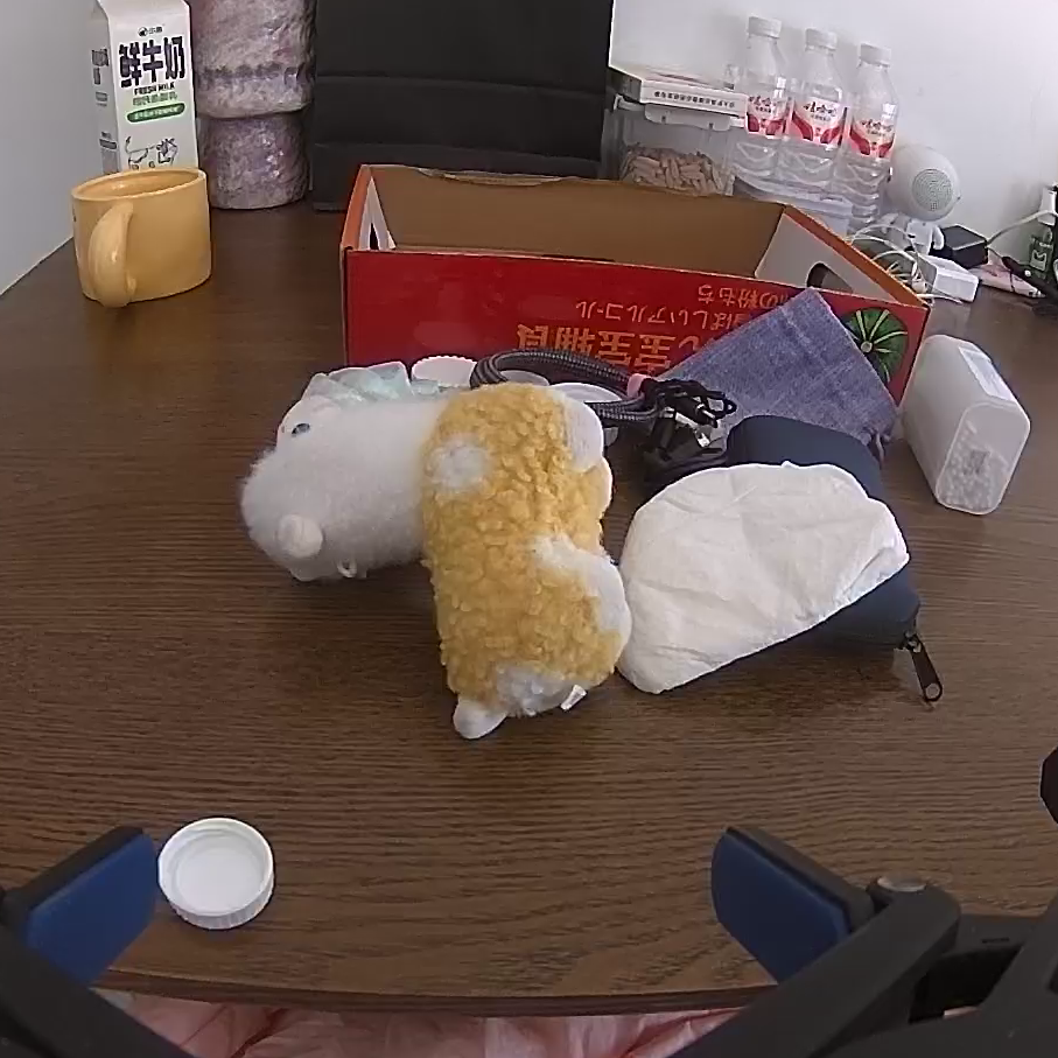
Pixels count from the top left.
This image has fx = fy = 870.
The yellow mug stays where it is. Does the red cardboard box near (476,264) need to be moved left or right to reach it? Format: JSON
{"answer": "left"}
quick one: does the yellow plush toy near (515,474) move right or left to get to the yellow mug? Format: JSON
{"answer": "left"}
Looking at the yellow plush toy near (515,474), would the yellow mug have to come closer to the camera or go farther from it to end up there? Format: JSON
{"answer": "closer"}
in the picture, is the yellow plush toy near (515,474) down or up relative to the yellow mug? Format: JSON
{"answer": "down"}
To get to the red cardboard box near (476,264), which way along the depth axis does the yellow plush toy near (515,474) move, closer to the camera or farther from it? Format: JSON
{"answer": "farther"}
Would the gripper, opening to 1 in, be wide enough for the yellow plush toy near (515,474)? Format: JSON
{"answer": false}
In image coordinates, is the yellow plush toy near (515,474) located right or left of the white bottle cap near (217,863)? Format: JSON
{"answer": "right"}
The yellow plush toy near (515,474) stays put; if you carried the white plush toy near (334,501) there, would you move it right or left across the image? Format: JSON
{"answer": "right"}
